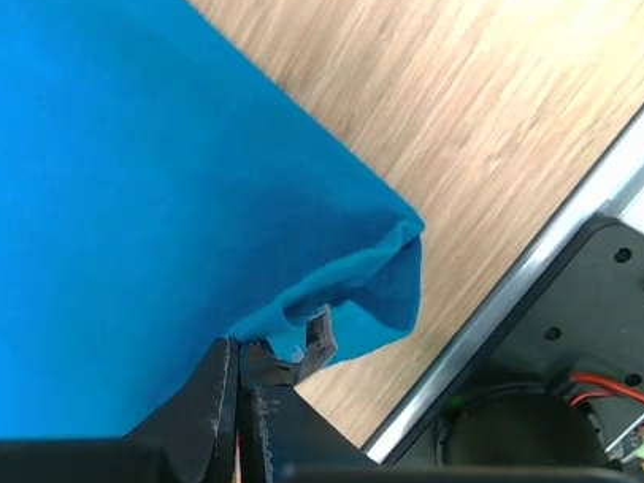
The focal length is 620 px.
With the surface at 521,40 as zero, what's the depth of the surface at 433,458?
=> 0.051 m.
Need the closer of the surface at 186,396 and the surface at 483,349 to the camera.
=> The surface at 186,396.
Distance of the surface at 498,276 from the lens?
=> 0.263 m.
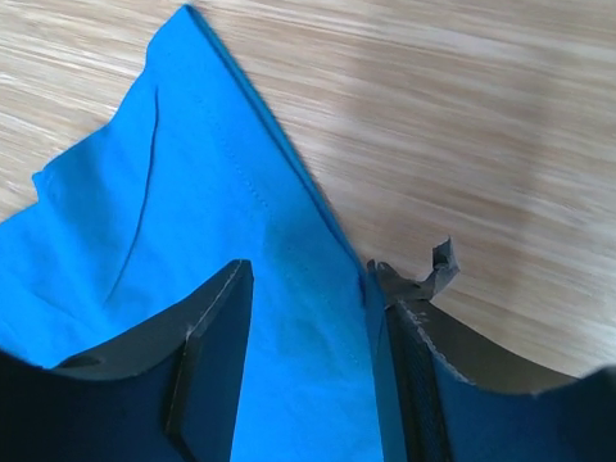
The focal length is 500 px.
With the surface at 161,434 as zero, what's the depth of the surface at 474,159?
=> 0.065 m.
Need the closer of the surface at 456,45 and the surface at 45,40 to the camera.
=> The surface at 456,45.
Distance of the surface at 499,116 from the lens?
=> 0.127 m.
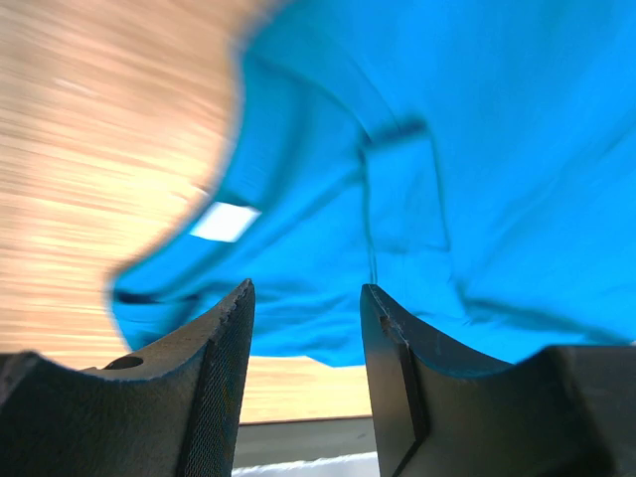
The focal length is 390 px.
With the surface at 3,388 as zero, what's the depth of the surface at 574,87?
=> 0.170 m.
Need the closer of the surface at 202,416 and the surface at 569,424 to the camera.
=> The surface at 569,424.
Distance of the surface at 332,275 from the lens?
=> 0.253 m.
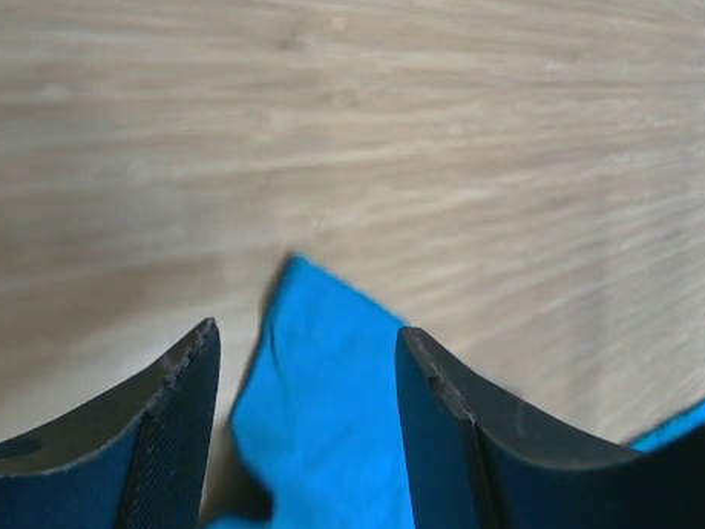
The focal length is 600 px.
With the surface at 120,197 as zero, what's the depth of the surface at 616,65?
=> 0.163 m.
Need the closer of the surface at 538,342 and the surface at 3,385 to the camera.
=> The surface at 3,385.
Distance of the surface at 632,69 from the lens?
=> 0.326 m.
